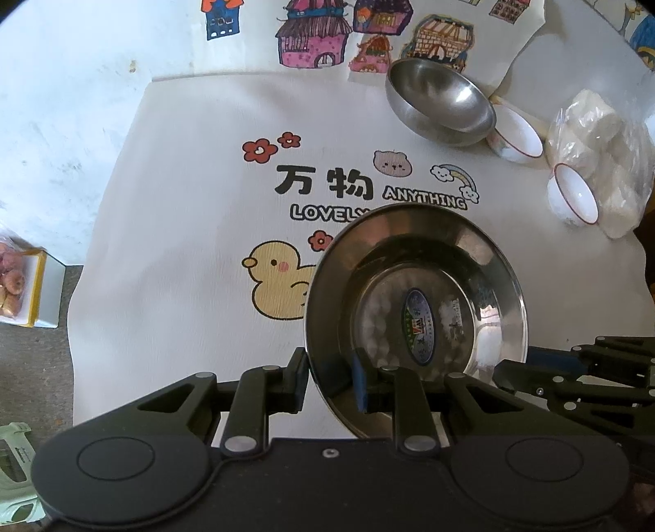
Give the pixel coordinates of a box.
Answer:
[50, 293]

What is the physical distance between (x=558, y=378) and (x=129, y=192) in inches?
13.70

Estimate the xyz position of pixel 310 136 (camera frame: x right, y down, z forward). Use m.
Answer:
(-0.020, -0.144, 0.274)

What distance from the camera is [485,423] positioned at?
63 mm

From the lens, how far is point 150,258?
214mm

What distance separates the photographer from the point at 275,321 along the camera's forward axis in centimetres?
21.6

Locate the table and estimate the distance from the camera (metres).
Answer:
[196, 204], 0.234 metres

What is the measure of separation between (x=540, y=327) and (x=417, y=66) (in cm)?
30.9

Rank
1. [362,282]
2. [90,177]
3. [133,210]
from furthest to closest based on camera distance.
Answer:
[90,177] > [133,210] > [362,282]

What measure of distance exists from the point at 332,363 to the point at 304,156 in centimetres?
19.6

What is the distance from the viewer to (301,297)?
0.225 meters

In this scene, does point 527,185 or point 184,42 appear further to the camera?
point 527,185

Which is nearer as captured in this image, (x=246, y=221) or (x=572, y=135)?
(x=246, y=221)

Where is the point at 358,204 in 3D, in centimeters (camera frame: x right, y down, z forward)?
(2.4, -6.8, 25.8)

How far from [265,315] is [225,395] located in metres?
0.130

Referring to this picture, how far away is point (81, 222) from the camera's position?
1.785 ft

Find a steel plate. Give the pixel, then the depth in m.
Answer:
(417,303), 0.183 m

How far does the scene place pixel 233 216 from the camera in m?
0.236

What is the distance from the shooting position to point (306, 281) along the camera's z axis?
0.229 meters

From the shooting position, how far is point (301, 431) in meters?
0.195
